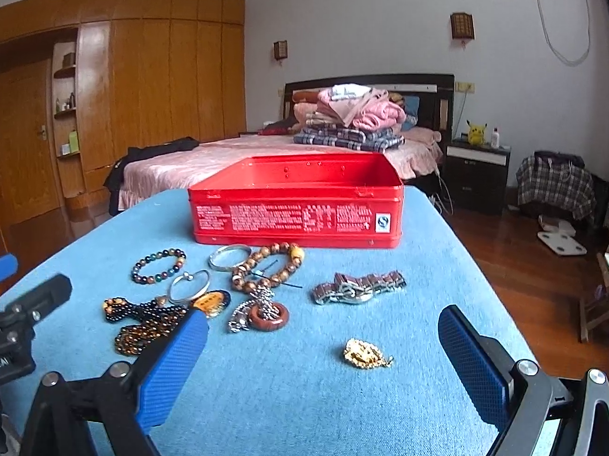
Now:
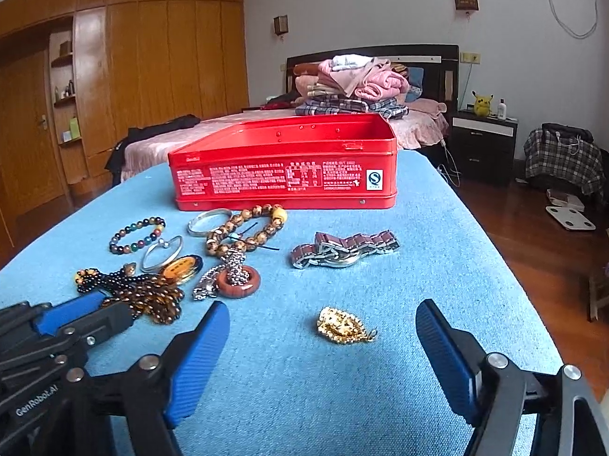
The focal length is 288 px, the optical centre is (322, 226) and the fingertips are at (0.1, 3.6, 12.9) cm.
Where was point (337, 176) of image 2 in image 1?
[349, 219]
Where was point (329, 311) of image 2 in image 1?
[353, 342]
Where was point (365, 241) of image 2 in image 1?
[377, 280]
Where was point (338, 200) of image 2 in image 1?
[349, 241]
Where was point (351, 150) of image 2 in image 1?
[363, 196]
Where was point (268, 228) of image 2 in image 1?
[288, 267]
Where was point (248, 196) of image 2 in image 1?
[266, 234]
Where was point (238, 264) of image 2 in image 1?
[268, 301]
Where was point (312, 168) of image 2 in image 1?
[327, 212]
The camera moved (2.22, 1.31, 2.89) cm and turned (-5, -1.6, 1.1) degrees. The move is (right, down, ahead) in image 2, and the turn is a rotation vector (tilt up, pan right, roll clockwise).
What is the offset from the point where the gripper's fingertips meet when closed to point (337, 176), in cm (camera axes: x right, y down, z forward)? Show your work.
In image 1: (349, 219)
Lens distortion: small
With the camera's turn undone = (349, 219) rotated by (5, 1.6, -1.1) degrees = (357, 193)
Parallax in x = 357 - 337 = 20 px
Pixels from centre = 357 - 322 = 35 px
Depth = (focal length * move right - pixels from centre * move ahead) / parallax = (288 * 2.22 - 35 * 2.89) / 20 = (639.36 - 101.15) / 20 = 538.21 / 20 = 26.9 cm
Right of the camera = (x - centre x) * depth / focal length = (337 - 322) * 26.9 / 288 = 1.4 cm
Down from the camera = (y - centre y) * depth / focal length = (176 - 226) * 26.9 / 288 = -4.7 cm
From the fingertips = (right, down, depth) - fingertips = (1.4, -4.7, 26.9) - (0.1, 3.6, 12.9) = (1.3, -8.3, 14.0) cm
Between the fingers? no
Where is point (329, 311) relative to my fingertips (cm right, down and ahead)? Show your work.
In image 1: (353, 342)
Lens distortion: too large to triangulate
Estimated depth: about 14.6 cm
Right of the camera = (x - centre x) * depth / focal length = (329 - 322) * 14.6 / 288 = 0.4 cm
Down from the camera = (y - centre y) * depth / focal length = (311 - 226) * 14.6 / 288 = 4.3 cm
From the fingertips = (right, down, depth) - fingertips = (0.4, 4.3, 14.6) - (0.1, 3.6, 12.9) = (0.3, 0.7, 1.7) cm
Between the fingers? maybe
